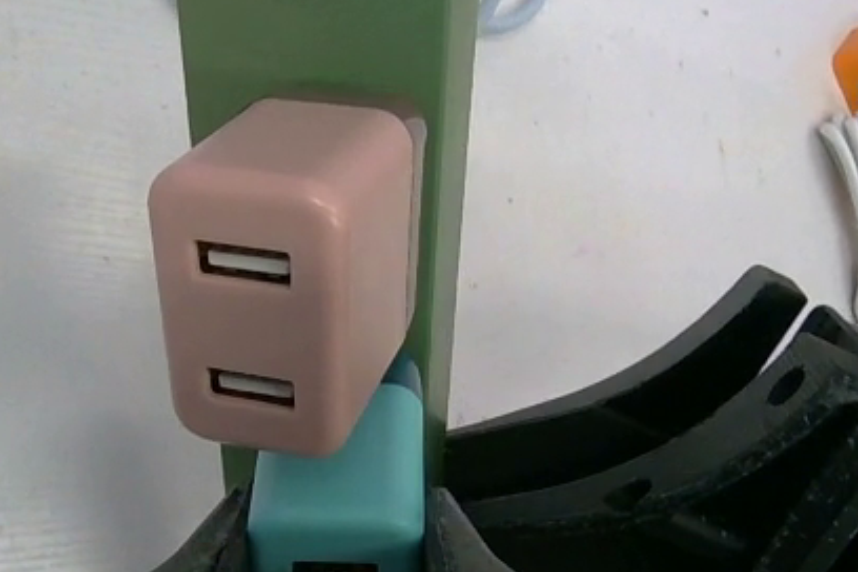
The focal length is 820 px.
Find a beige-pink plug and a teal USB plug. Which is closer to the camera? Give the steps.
Beige-pink plug: pixel (280, 219), depth: about 9.6 cm
Teal USB plug: pixel (335, 520), depth: about 11.8 cm
Comparison: 9.6 < 11.8
Closer to the camera: beige-pink plug
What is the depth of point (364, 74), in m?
0.124
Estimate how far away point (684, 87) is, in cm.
47.9
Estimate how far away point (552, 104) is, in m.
0.422
